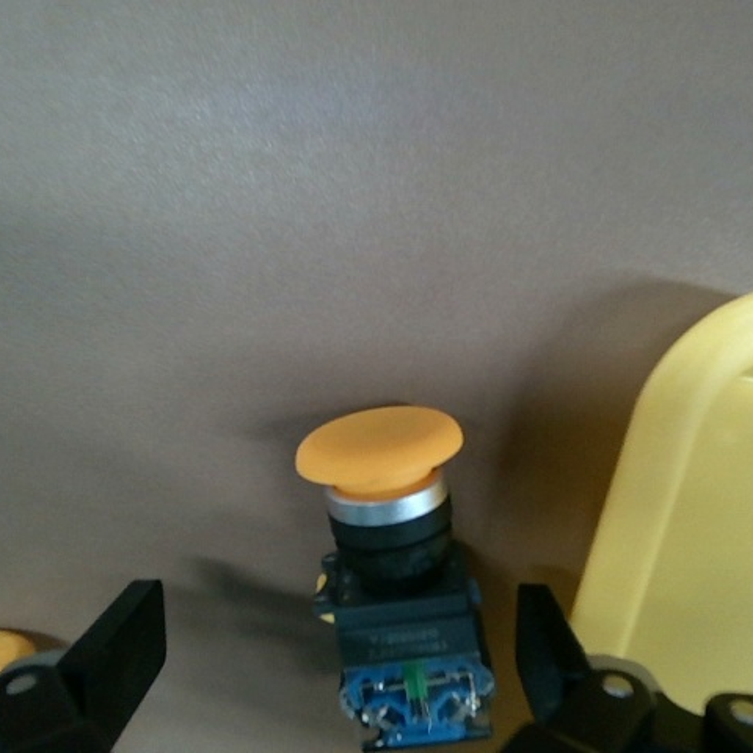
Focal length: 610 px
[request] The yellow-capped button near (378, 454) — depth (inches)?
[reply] 5.2 in, roughly.
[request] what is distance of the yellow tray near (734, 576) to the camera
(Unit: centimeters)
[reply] It's 16.2 cm away.
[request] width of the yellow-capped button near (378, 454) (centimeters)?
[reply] Roughly 3.7 cm.
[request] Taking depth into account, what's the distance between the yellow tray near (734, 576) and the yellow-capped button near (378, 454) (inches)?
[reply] ~4.2 in
